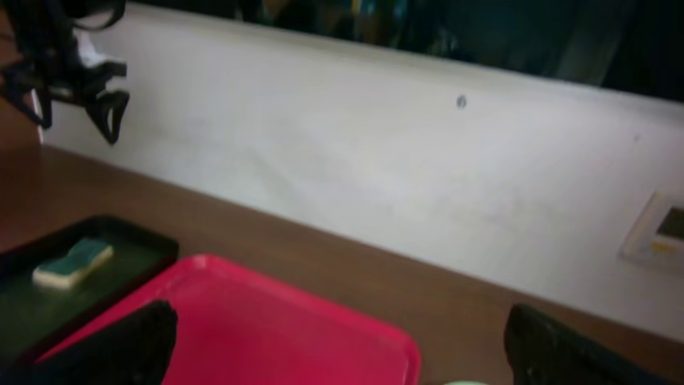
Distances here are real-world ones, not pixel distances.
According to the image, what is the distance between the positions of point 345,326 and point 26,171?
2.708 feet

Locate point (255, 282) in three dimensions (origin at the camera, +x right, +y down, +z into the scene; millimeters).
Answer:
(-139, 153, 581)

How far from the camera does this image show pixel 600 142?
1.858ft

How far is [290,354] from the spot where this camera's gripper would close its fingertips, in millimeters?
426

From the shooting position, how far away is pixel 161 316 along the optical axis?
0.291 ft

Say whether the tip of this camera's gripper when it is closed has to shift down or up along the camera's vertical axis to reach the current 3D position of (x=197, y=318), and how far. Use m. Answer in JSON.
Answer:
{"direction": "down", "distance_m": 0.149}

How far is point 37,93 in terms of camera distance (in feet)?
1.576

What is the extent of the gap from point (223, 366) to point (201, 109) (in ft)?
1.810

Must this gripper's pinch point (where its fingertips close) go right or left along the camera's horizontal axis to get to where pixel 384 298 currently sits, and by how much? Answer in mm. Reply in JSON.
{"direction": "right", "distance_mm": 80}

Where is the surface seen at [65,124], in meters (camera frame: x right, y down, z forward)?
(-0.734, -0.179, 0.923)

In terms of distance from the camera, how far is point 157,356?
8.6 cm

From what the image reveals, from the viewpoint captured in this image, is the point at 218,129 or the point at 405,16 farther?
the point at 218,129

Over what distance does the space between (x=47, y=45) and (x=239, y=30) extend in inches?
13.68

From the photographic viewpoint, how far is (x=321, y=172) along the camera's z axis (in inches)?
29.11

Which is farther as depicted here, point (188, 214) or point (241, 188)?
point (241, 188)

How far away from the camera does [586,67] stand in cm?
57.9

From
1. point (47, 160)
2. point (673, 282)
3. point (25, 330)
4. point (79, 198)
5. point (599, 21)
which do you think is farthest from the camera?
point (47, 160)

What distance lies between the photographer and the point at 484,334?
22.57 inches

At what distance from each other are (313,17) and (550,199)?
0.567 m

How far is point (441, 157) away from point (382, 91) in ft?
0.548

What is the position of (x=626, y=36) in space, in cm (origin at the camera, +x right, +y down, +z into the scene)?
(46.3, -24.8, 55.2)

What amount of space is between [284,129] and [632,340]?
0.763 m

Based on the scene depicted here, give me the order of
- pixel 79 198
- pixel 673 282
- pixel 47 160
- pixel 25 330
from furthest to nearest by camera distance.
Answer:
pixel 47 160 > pixel 79 198 > pixel 673 282 > pixel 25 330

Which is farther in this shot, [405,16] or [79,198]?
[79,198]

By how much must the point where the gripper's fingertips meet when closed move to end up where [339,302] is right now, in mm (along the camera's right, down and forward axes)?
(1, 152, 489)

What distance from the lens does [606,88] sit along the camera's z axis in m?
0.578

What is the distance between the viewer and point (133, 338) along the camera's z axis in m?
0.076
